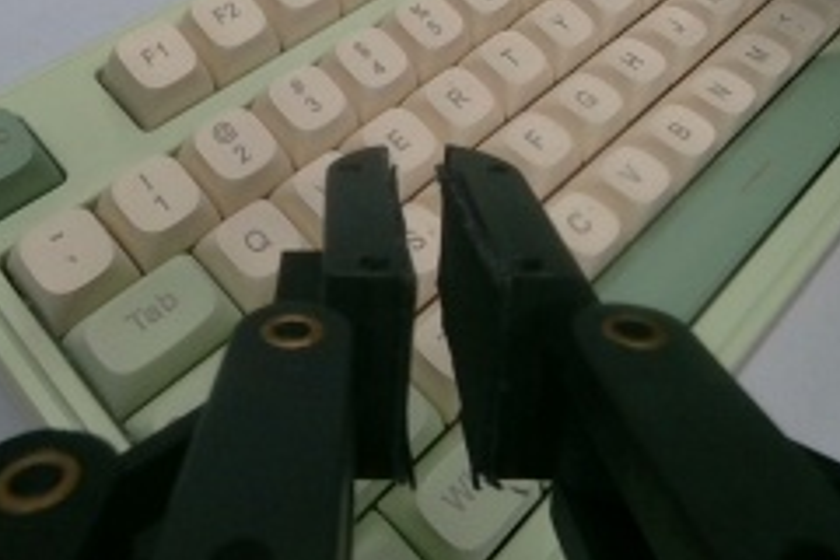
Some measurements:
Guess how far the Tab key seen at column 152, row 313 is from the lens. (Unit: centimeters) Approx. 13.2 cm
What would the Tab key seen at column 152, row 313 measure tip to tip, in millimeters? Approx. 26 mm
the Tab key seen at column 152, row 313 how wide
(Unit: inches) Approx. 0.7 in
